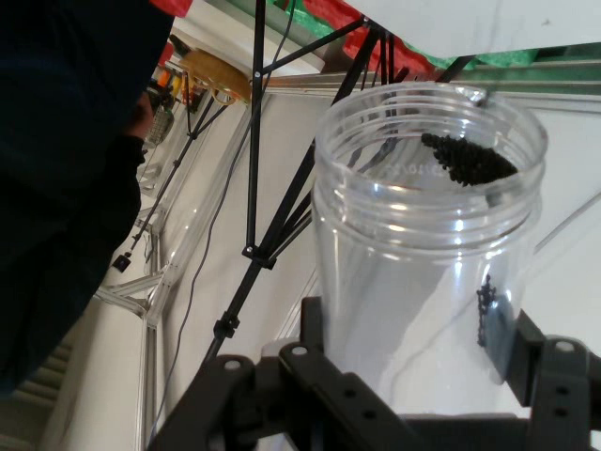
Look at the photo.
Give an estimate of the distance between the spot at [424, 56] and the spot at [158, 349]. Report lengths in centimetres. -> 189.5
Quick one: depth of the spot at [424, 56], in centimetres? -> 103.8
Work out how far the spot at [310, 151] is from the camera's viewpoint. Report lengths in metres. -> 0.952
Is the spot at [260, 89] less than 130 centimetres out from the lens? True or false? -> True
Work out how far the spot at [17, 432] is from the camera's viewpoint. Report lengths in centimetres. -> 377.0
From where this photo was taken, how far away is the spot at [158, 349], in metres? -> 2.503
